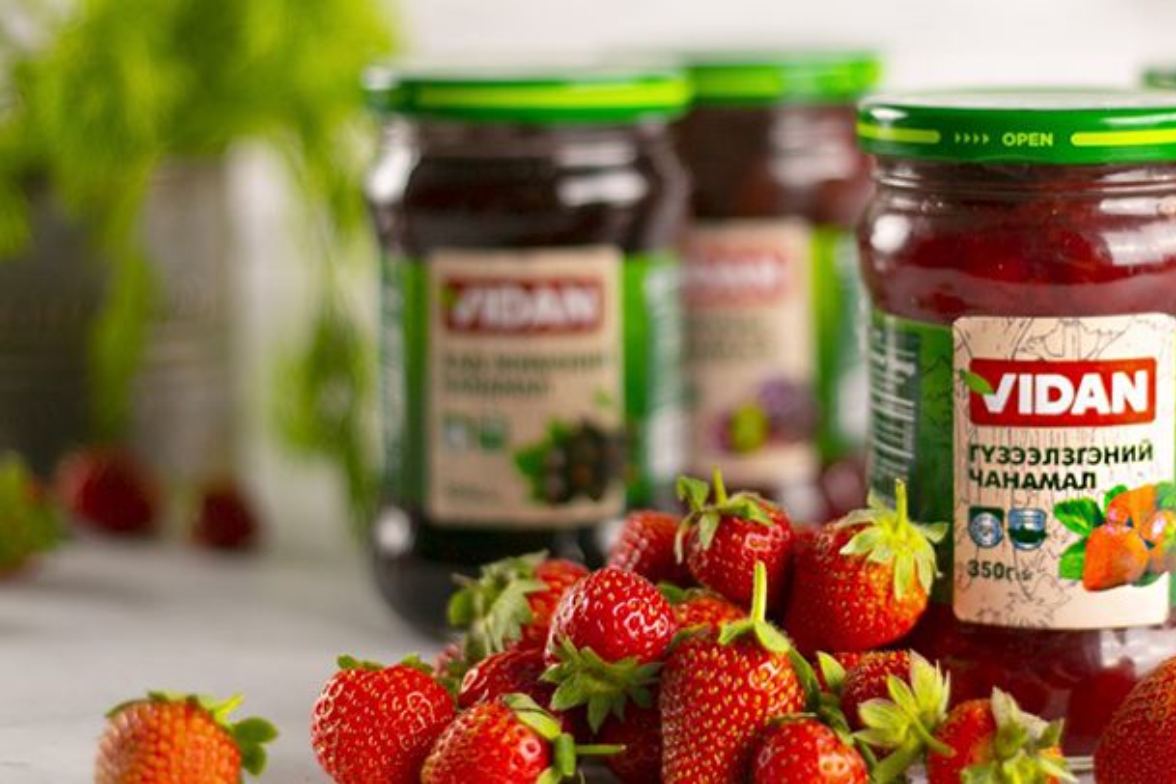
the jar label located at (1055, 460) range from camera:
68.2 cm
lens-to-spot at (163, 477) distance:
94.5 cm
the fresh strawberry located at (864, 580) z-depth:
67.3 cm
shallower of the metal pitcher located at (49, 327) and the green screw-cap lid located at (1047, 124):
the green screw-cap lid
the spot at (993, 491) range from camera:
68.7 cm
the metal pitcher located at (49, 327) distance from the green screw-cap lid located at (1047, 124):
33.9 cm
est. distance the fresh strawberry located at (864, 580) to the jar label located at (1055, 460):
4.2 cm
